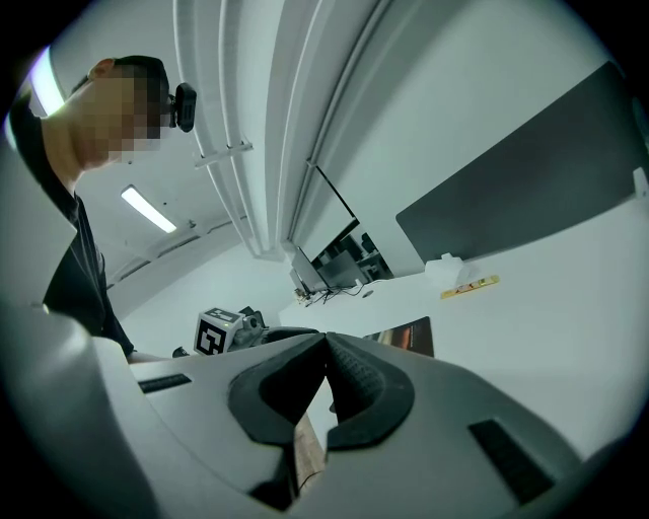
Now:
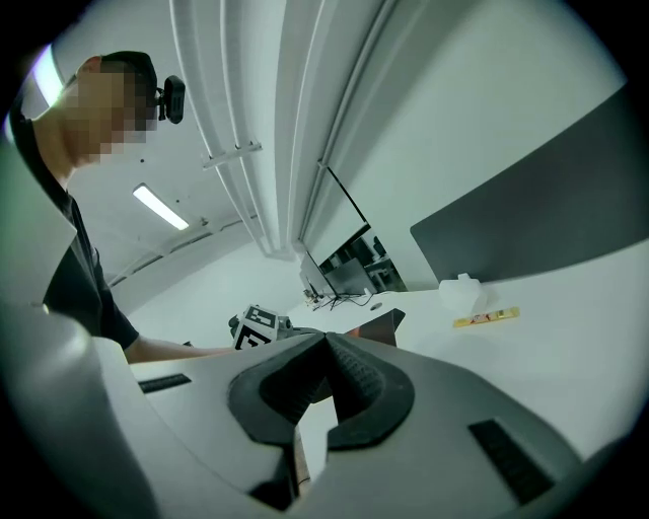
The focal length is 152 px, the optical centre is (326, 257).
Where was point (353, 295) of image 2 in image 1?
[345, 287]
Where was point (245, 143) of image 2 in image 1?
[237, 143]
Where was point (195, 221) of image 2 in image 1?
[182, 224]
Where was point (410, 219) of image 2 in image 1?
[396, 207]
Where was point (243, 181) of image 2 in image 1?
[231, 182]
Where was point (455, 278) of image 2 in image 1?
[439, 258]
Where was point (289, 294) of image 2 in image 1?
[279, 294]
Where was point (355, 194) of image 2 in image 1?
[343, 190]
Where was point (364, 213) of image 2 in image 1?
[352, 209]
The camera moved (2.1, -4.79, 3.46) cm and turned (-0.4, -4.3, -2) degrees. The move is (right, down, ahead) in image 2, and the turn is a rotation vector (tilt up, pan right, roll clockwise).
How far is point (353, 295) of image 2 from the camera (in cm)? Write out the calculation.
Same point in image 1: (345, 287)
Lens distortion: small
Corrected for the turn = (345, 287) rotated by (0.4, 4.3, 2) degrees = (356, 287)
Disparity in y = 287 - 295 = -8 px, too small to triangulate
Estimated depth ~ 115.1 cm
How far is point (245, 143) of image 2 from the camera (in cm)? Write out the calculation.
Same point in image 1: (237, 143)
Lens distortion: too large to triangulate
Estimated depth ~ 82.7 cm
